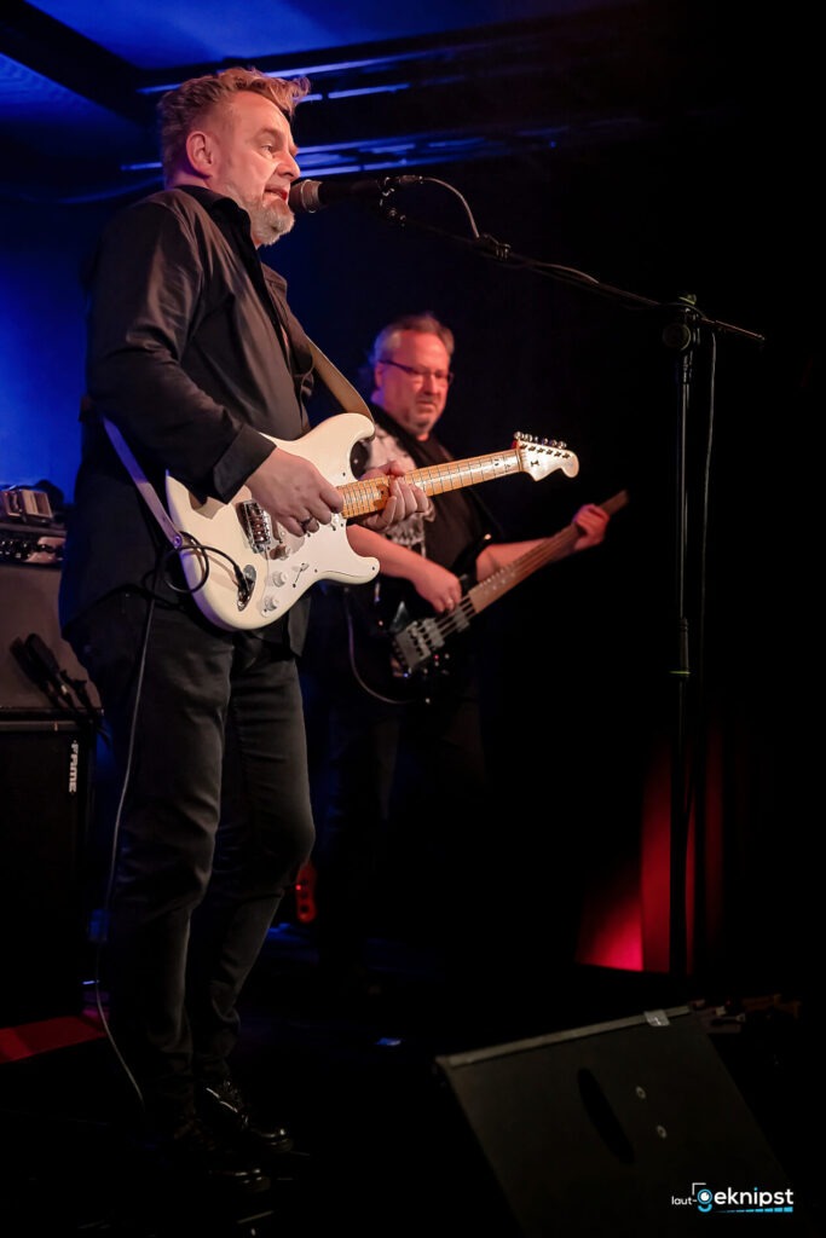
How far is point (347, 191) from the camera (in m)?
2.613
